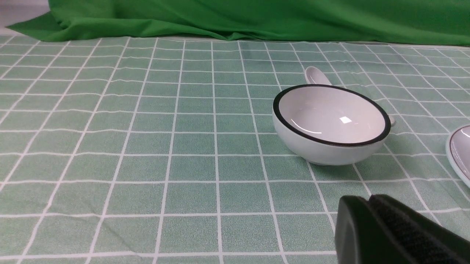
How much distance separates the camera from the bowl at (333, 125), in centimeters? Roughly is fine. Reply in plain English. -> The bowl at (333, 125) sits 36 centimeters from the camera.
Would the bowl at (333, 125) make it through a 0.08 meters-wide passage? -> no
